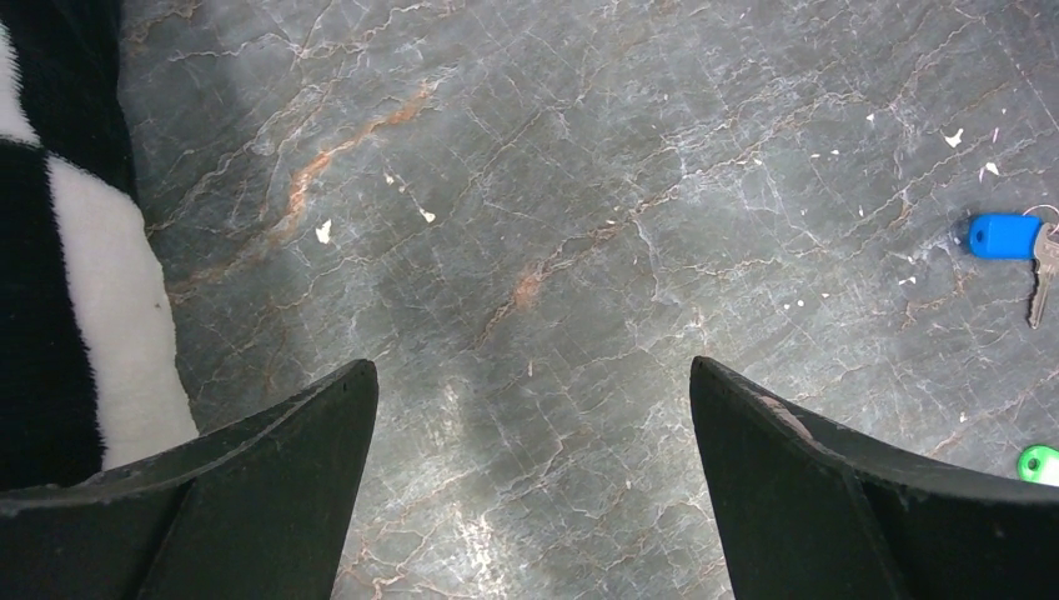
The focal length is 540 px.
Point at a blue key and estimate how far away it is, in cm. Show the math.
Position in the image: (1002, 236)
Endpoints: (1005, 214), (1005, 259)
Span in the image = 259 − 214 = 45 px
Physical span ≈ 2.2 cm
Distance from the camera = focal length × physical span / span in the image = 540 × 2.2 / 45 = 26.4 cm
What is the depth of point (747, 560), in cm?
11.0
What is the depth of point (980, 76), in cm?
27.3
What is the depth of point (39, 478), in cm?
11.8
